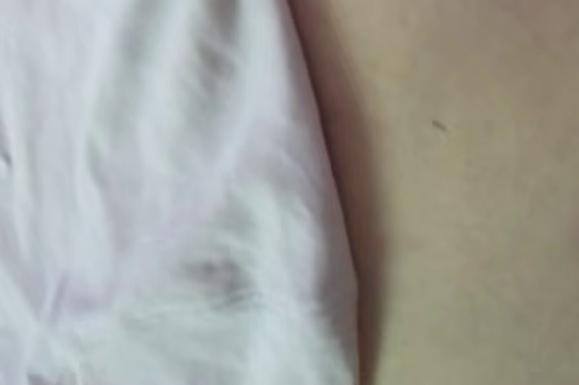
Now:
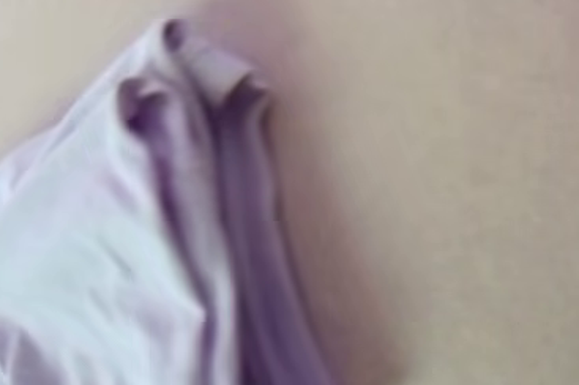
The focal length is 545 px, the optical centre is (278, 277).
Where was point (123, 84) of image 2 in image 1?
out of view
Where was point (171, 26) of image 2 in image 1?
out of view
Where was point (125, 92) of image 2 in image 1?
out of view
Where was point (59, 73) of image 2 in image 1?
out of view
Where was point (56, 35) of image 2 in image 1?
out of view
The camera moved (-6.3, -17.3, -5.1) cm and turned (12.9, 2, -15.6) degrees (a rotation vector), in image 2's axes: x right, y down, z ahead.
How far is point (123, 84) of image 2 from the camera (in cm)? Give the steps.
Match in image 1: out of view, so can't triangulate
Depth by eye ≈ 19.7 cm
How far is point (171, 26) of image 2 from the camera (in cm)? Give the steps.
Match in image 1: out of view, so can't triangulate
Depth by eye ≈ 20.2 cm
